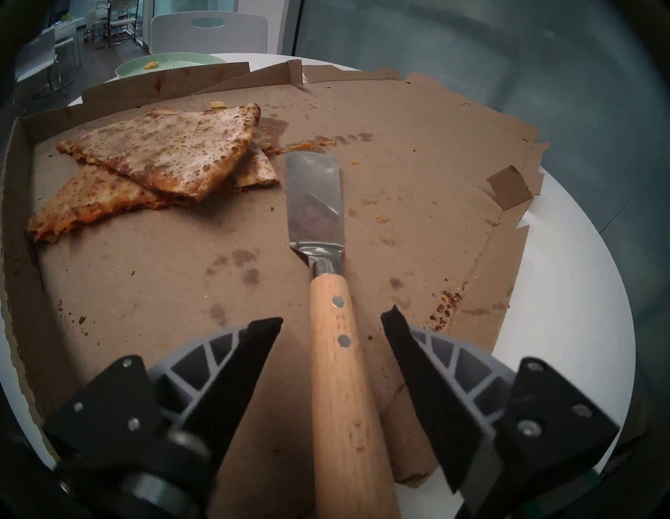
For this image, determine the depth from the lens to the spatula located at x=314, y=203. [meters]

0.214 metres.

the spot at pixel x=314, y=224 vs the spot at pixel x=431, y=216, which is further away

The spot at pixel x=431, y=216.

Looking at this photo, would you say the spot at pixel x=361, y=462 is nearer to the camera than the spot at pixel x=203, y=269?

Yes.

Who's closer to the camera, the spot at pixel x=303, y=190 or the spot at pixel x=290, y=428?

The spot at pixel x=290, y=428.

